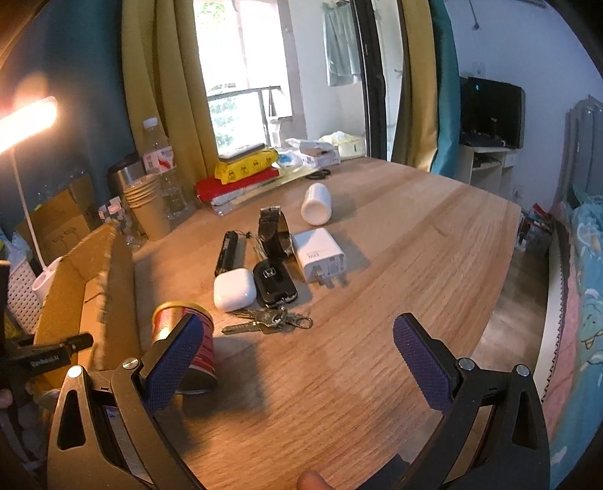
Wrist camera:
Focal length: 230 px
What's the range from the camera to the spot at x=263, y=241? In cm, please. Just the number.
24.1
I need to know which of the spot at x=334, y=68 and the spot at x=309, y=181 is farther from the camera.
spot at x=334, y=68
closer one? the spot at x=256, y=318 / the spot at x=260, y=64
spot at x=256, y=318
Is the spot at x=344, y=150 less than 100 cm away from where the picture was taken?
yes
